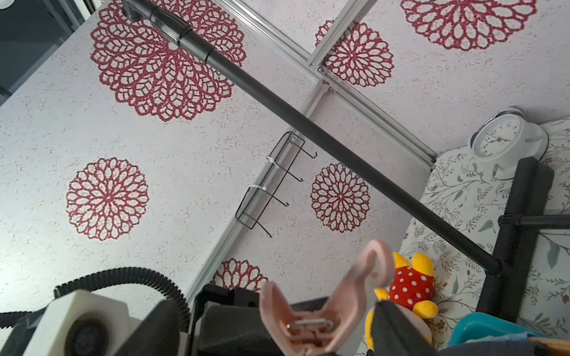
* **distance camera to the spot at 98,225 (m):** 0.673
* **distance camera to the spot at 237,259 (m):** 0.746
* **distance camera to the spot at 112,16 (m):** 0.724
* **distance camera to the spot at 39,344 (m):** 0.113
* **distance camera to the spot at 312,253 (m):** 0.800
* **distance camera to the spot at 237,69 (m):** 0.409
